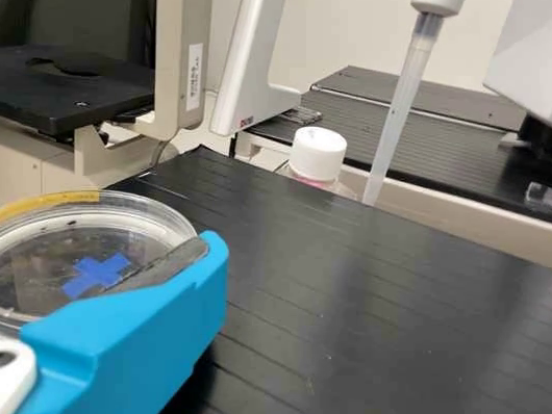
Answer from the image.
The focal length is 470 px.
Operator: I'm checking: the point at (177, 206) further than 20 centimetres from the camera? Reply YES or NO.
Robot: YES
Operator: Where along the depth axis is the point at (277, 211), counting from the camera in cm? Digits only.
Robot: 28.1
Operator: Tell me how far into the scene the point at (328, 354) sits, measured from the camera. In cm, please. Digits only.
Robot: 18.3
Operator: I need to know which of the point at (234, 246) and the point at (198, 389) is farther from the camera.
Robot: point at (234, 246)
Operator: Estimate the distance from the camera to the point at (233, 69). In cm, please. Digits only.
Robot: 36.6
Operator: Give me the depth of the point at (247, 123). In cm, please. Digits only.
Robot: 40.2
